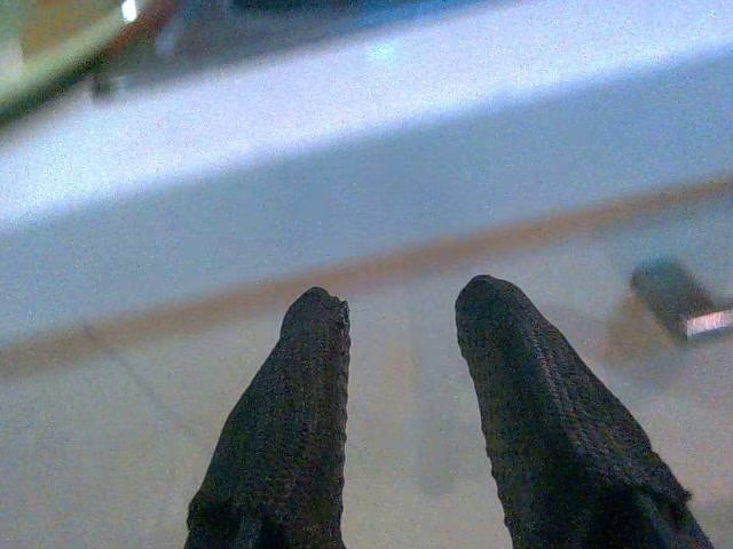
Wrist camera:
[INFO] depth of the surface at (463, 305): 10.4 cm
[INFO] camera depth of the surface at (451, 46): 12.7 cm
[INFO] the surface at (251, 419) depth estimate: 6.6 cm
